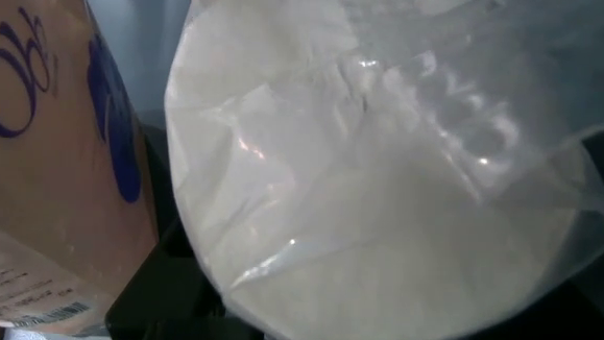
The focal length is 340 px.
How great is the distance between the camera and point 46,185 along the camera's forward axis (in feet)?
0.374

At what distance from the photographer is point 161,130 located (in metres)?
0.265

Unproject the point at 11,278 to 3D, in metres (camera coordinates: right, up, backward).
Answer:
(-0.098, -0.037, -0.117)

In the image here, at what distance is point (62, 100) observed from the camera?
125 millimetres

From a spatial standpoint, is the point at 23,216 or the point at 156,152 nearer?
the point at 23,216

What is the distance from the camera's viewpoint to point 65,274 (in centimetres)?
13.2

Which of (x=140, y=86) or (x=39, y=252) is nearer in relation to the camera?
(x=39, y=252)

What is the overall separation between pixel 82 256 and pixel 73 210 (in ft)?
0.071

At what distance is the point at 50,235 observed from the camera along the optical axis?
0.119 meters

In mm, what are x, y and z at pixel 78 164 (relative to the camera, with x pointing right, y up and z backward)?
(-87, 2, -135)

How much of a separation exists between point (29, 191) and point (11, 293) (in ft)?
0.153

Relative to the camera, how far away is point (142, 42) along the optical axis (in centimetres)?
30.9

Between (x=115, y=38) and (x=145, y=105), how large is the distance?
8.5 centimetres

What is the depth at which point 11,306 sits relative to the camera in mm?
132

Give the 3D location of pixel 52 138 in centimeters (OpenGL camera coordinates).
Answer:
(-8.5, 1.1, -11.8)

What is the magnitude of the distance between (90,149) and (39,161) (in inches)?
1.39

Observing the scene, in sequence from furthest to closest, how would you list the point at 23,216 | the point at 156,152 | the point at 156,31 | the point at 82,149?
1. the point at 156,31
2. the point at 156,152
3. the point at 82,149
4. the point at 23,216

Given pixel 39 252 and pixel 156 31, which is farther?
pixel 156 31

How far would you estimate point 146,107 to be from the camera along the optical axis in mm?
273

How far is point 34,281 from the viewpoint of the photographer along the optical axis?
0.124 metres

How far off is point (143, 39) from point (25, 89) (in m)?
0.235

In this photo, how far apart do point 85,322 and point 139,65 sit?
0.207m

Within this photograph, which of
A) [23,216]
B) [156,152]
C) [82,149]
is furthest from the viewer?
[156,152]
